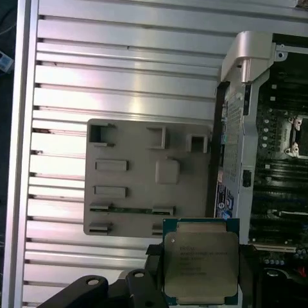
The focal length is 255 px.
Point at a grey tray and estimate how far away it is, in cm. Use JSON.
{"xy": [142, 180], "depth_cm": 45.1}
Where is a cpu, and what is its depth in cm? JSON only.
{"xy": [200, 260], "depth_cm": 14.1}
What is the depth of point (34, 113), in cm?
44.6
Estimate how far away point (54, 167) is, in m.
0.452
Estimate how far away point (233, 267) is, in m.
0.141
